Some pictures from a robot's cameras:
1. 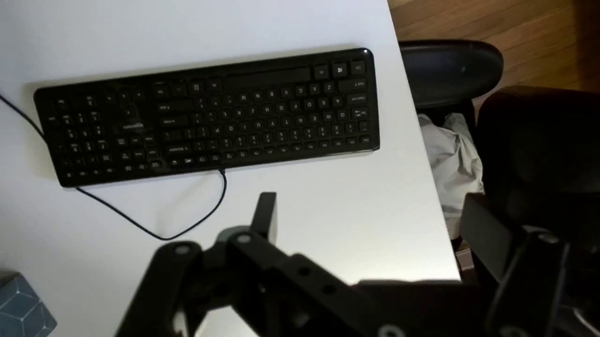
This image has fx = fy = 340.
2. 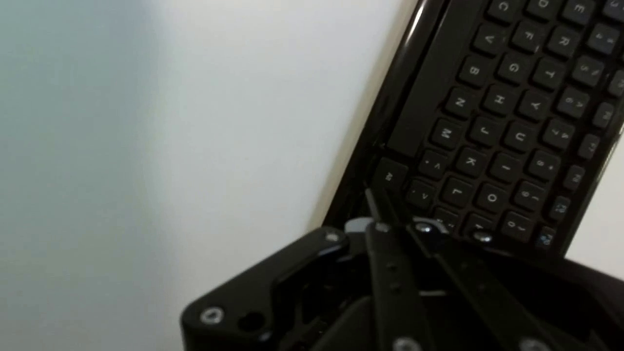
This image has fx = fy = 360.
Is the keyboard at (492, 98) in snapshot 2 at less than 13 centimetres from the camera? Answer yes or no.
No
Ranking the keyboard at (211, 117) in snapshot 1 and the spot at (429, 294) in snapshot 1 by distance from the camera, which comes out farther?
The keyboard at (211, 117) in snapshot 1
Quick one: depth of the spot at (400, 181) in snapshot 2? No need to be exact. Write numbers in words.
Twenty centimetres
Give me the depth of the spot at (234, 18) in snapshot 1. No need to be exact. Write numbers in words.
Forty-four centimetres
